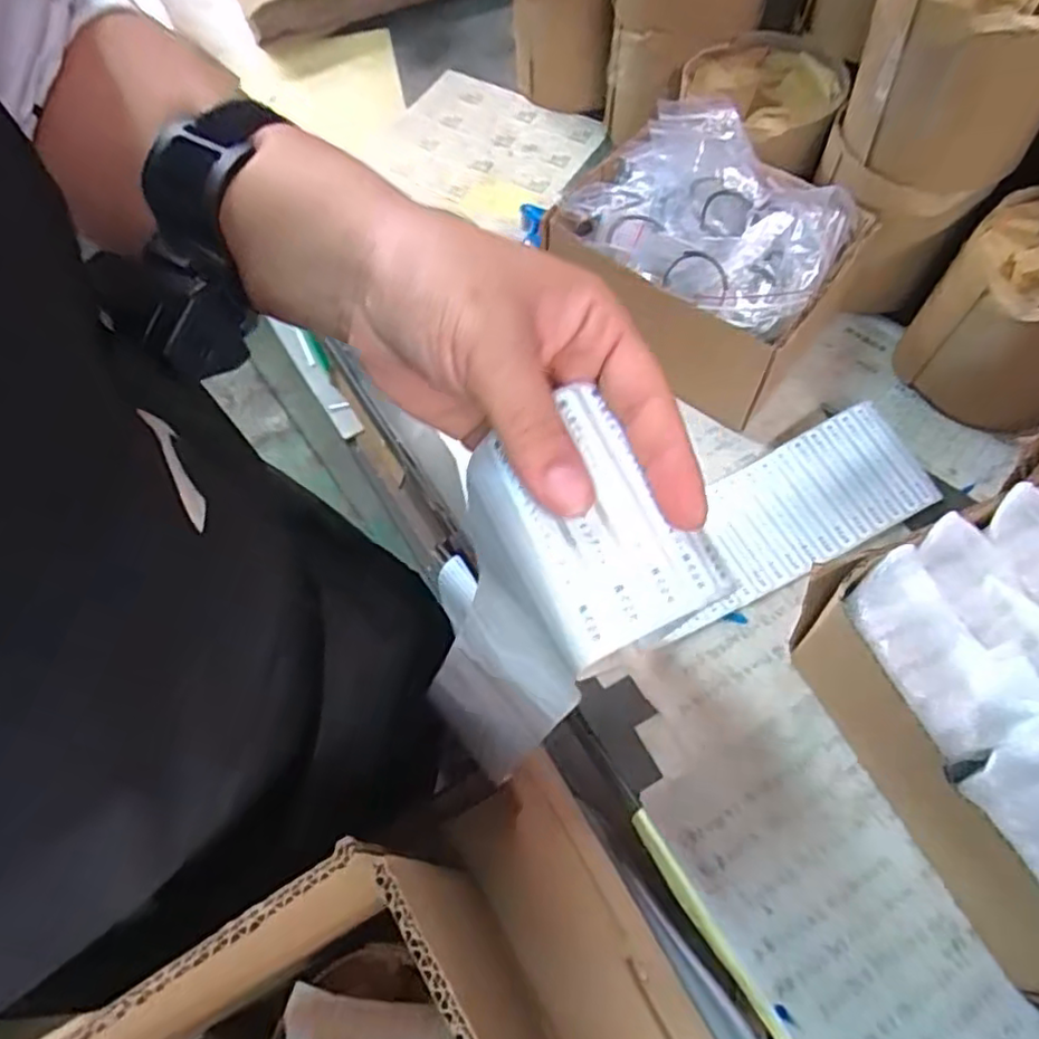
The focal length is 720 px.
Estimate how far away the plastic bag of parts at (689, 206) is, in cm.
47.6
